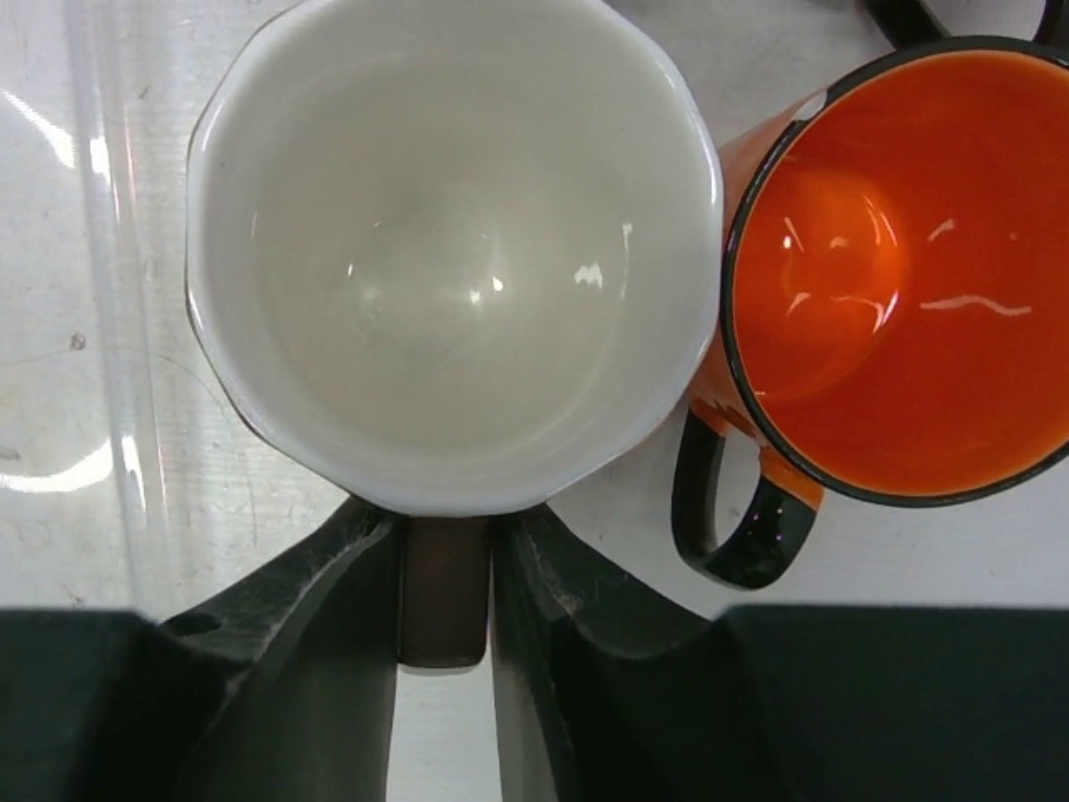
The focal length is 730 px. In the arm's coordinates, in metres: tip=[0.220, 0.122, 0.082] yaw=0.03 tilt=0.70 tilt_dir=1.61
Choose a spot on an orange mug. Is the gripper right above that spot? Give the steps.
Orange mug: at (949, 246)
Going straight down, the gripper lands at: (444, 488)
Error right in the picture: about 0.133 m
Error up in the picture: about 0.051 m
Picture right, in the arm's axes = (cos(yaw), sin(yaw)) = (cos(0.03), sin(0.03)) = (1.000, 0.030)
Picture up, in the arm's axes = (-sin(yaw), cos(yaw)) = (-0.030, 1.000)
Move = error right * picture right + error up * picture up = 0.133 * (1.000, 0.030) + 0.051 * (-0.030, 1.000) = (0.131, 0.055) m
Goal = tip + move = (0.220, 0.122) + (0.131, 0.055) = (0.351, 0.177) m
Length of the move = sqrt(0.131^2 + 0.055^2) = 0.142 m
Lined up (within 0.02 m)? 0.142 >= 0.02, so no
